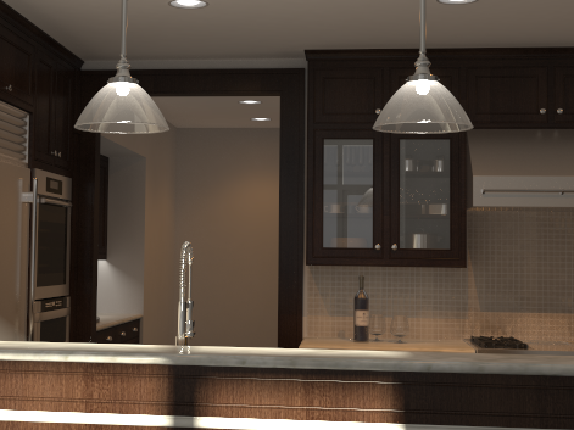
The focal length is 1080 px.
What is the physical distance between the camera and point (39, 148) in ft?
19.0

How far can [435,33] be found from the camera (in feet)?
19.1

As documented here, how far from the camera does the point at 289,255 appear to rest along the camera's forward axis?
6.53 metres

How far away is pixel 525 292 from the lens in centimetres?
645

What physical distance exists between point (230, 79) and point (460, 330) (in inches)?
80.2

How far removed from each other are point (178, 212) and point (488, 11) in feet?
17.5

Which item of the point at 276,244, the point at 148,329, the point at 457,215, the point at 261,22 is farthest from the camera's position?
the point at 276,244

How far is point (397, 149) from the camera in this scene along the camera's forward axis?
6227 millimetres

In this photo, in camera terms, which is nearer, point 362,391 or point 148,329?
point 362,391

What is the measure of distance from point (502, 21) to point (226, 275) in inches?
202

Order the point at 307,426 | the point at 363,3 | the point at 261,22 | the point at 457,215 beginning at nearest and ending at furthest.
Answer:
1. the point at 307,426
2. the point at 363,3
3. the point at 261,22
4. the point at 457,215

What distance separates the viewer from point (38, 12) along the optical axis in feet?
17.4

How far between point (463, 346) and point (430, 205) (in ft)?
2.67

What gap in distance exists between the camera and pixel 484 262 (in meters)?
6.47

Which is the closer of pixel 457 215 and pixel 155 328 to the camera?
pixel 457 215

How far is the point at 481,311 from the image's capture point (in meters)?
6.46

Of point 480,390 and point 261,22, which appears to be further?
point 261,22

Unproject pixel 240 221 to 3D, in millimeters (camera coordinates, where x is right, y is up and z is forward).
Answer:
(-438, -56, 10115)

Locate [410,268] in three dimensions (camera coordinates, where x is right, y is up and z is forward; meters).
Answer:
(0.73, -0.32, 6.49)

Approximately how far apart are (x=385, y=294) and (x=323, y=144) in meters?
0.99

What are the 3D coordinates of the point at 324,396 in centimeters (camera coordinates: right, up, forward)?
(11, -54, 321)

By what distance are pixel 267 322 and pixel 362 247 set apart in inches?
156

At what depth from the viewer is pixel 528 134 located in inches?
242
